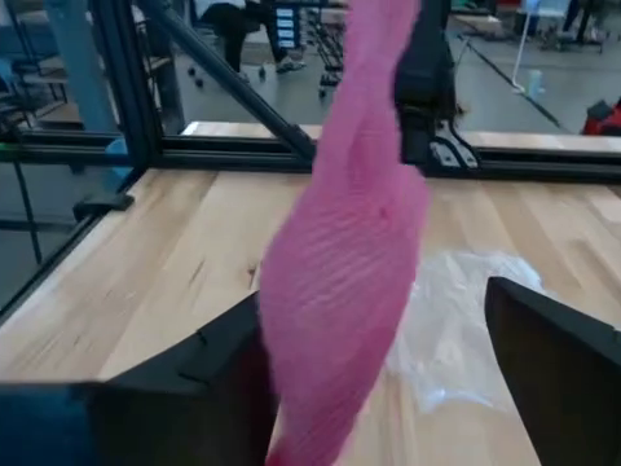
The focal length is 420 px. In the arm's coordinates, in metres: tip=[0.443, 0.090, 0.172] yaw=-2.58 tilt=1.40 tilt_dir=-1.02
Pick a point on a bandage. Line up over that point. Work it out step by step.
Bandage: pixel (343, 259)
Going straight down, the gripper lands: below the picture
Offset right in the picture ≈ -0.014 m
Offset up in the picture ≈ -0.029 m, after correcting for the viewing angle (in raw pixels, the point is above the landing spot)
Picture right, in the arm's axes = (cos(yaw), sin(yaw)) = (cos(-2.58), sin(-2.58)) = (-0.846, -0.533)
Picture up, in the arm's axes = (-sin(yaw), cos(yaw)) = (0.533, -0.846)
Move = offset right × picture right + offset up × picture up = -0.014 × (-0.846, -0.533) + (-0.029) × (0.533, -0.846) = (-0.004, 0.032) m
Goal = tip + move = (0.443, 0.090) + (-0.004, 0.032) = (0.439, 0.122) m
Distance to move = √((-0.004)² + 0.032²) = 0.032 m
Lined up before moving (within 0.02 m)? 0.032 ≥ 0.02, so no
